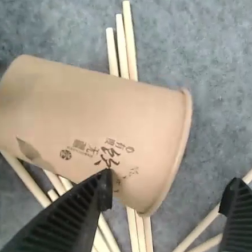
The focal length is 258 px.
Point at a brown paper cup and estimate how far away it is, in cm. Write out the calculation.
Pixel: (86, 138)
Opposite edges: (2, 78), (180, 159)
Size in pixels = √((180 - 2)² + (159 - 78)²) = 196 px
Real size ≈ 11.1 cm
Depth = focal length · real size / size in pixels = 258 · 11.1 / 196 = 14.6 cm
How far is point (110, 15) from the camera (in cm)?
18.9
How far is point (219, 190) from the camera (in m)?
0.220
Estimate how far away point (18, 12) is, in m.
0.176
